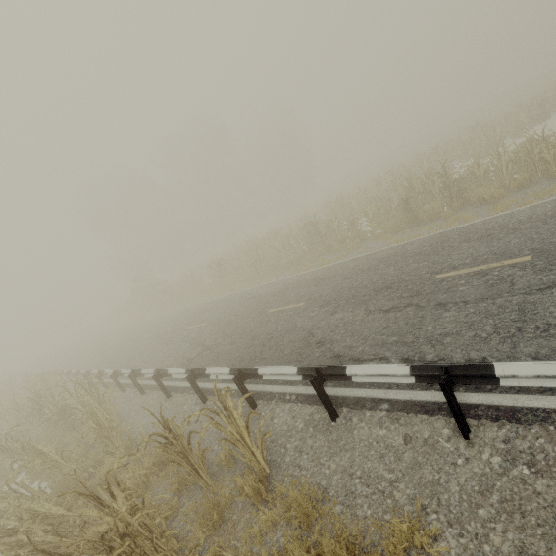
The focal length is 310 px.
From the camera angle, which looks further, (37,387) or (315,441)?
(37,387)

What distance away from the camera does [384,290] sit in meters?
8.07

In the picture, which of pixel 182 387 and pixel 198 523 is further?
pixel 182 387

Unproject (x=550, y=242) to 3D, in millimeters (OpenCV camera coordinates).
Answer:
(5418, -697, 6311)

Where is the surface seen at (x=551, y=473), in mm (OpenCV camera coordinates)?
(2716, 1942, 3104)

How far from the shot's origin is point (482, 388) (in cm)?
417

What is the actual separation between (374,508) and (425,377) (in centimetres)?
168

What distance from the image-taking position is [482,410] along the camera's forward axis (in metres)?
3.95

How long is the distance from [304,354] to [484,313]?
145 inches

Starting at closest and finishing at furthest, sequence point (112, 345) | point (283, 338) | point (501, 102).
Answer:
point (283, 338) < point (112, 345) < point (501, 102)

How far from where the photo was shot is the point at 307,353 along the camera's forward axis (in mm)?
7252

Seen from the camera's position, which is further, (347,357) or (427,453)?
(347,357)

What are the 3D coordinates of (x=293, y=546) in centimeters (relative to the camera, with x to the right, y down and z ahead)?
(18, 311, 357)

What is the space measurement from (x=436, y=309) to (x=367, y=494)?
147 inches

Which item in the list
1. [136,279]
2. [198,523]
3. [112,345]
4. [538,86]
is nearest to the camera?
[198,523]

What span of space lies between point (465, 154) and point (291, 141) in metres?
30.6

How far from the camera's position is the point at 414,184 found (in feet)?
42.4

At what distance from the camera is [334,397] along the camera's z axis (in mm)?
5524

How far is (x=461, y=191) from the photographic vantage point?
1240 cm

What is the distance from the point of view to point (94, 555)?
357cm
